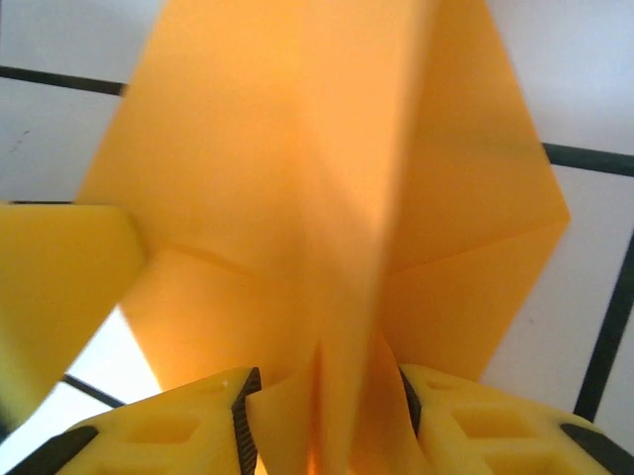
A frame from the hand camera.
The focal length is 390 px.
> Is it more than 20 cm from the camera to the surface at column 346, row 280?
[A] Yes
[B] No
[B] No
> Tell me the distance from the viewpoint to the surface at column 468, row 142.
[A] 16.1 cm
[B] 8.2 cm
[B] 8.2 cm
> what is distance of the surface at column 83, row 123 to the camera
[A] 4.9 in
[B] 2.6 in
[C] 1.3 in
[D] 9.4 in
[A] 4.9 in
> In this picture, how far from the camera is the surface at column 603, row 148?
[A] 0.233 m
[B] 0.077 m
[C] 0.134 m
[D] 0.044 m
[B] 0.077 m
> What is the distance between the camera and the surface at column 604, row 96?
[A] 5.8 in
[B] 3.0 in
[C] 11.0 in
[B] 3.0 in
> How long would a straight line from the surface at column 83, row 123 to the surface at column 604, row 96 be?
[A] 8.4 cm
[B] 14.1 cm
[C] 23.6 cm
[B] 14.1 cm
